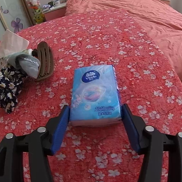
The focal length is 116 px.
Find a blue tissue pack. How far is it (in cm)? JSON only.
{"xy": [95, 92], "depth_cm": 11.9}
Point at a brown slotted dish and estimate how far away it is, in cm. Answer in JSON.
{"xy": [45, 60], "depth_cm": 17.2}
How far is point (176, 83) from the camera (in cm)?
13.7
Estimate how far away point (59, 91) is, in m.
0.152
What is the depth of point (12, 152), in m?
0.045
